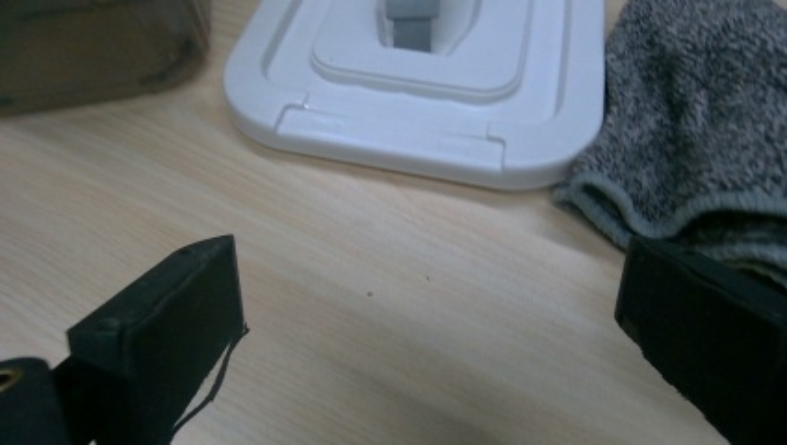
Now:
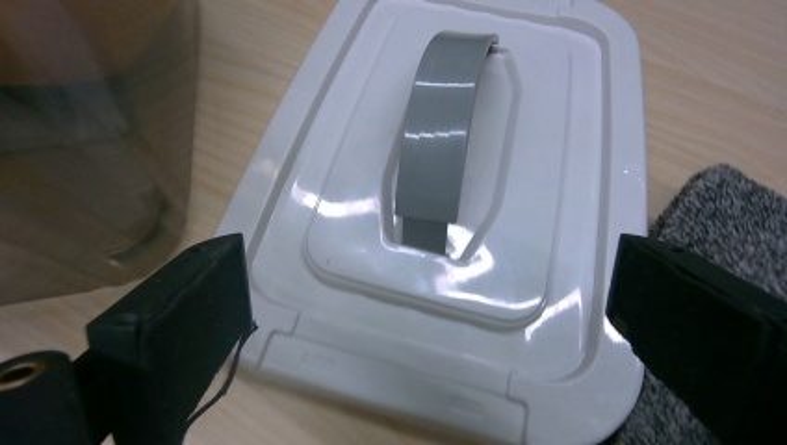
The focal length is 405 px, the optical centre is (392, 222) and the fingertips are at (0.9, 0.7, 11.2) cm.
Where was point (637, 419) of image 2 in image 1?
[601, 140]
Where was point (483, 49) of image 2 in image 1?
out of view
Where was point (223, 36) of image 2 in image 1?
out of view
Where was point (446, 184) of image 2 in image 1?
out of view
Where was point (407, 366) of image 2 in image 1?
[401, 126]
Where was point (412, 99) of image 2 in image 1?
out of view
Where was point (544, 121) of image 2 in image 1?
out of view
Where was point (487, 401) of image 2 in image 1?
[470, 144]
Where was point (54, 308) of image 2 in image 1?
[97, 116]
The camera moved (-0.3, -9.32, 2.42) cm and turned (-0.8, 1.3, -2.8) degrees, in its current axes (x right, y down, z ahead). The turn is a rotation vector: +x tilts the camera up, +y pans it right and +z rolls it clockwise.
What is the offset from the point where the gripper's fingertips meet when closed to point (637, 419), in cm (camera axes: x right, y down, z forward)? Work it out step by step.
In image 1: (601, 140)
Lens distortion: small
Without the rotation = (601, 140) rotated by (0.8, -1.3, 2.8) degrees = (594, 145)
Shift in y = 145 − 419 = -274 px
Pixels from centre = 145 − 222 = -77 px
Depth = (focal length × move down − pixels from centre × move ahead) / shift = (405 × (-9.32) − (-77) × 2.42) / (-274) = (-3774.6 − (-186.34)) / (-274) = -3588.26 / (-274) = 13.1 cm
Right of the camera = (x − centre x) × depth / focal length = (637 − 392) × 13.1 / 405 = 7.9 cm
Down from the camera = (y − centre y) × depth / focal length = (419 − 222) × 13.1 / 405 = 6.4 cm
Offset = (right, down, depth) − fingertips = (7.9, 6.4, 13.1) − (0.9, 0.7, 11.2) = (7.0, 5.7, 1.9) cm
Between the fingers? no
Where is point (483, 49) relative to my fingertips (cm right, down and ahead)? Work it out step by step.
In image 1: out of view, so can't triangulate
Depth ≈ 16.0 cm
Right of the camera = (x − centre x) × depth / focal length = (483 − 392) × 16.0 / 405 = 3.6 cm
Down from the camera = (y − centre y) × depth / focal length = (49 − 222) × 16.0 / 405 = -6.8 cm
Offset = (right, down, depth) − fingertips = (3.6, -6.8, 16.0) − (0.9, 0.7, 11.2) = (2.7, -7.5, 4.8) cm
Between the fingers? no
